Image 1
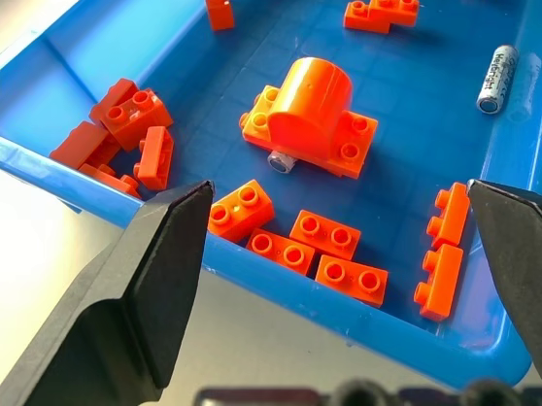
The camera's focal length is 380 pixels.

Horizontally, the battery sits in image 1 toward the right.
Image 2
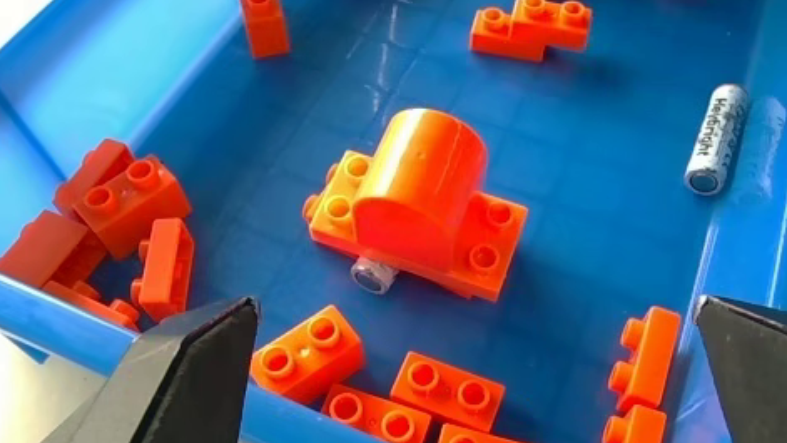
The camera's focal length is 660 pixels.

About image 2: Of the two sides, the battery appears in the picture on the right.
